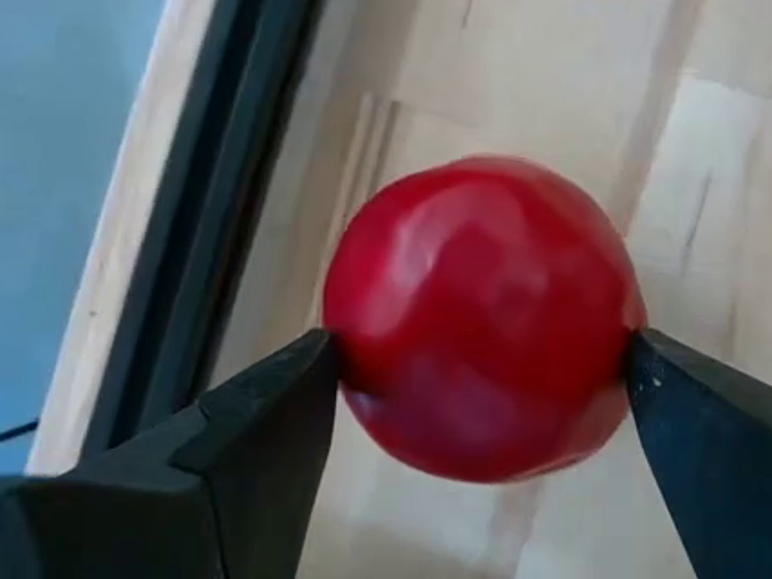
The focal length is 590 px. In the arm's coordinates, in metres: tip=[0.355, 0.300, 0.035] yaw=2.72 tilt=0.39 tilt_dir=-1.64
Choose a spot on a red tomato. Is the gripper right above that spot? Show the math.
Red tomato: pixel (481, 299)
Where the gripper would land: (489, 360)
Gap right in the image ≈ -0.001 m
Gap up in the image ≈ 0.012 m
Image right, in the arm's axes = (cos(yaw), sin(yaw)) = (cos(2.72), sin(2.72)) = (-0.912, 0.409)
Image up, in the arm's axes = (-sin(yaw), cos(yaw)) = (-0.409, -0.912)
Move = gap right × image right + gap up × image up = -0.001 × (-0.912, 0.409) + 0.012 × (-0.409, -0.912) = (-0.004, -0.011) m
Target = tip + move = (0.355, 0.300) + (-0.004, -0.011) = (0.351, 0.289) m
Length of the move = √((-0.004)² + (-0.011)²) = 0.012 m
Lined up (within 0.02 m)? 0.012 < 0.02, so yes
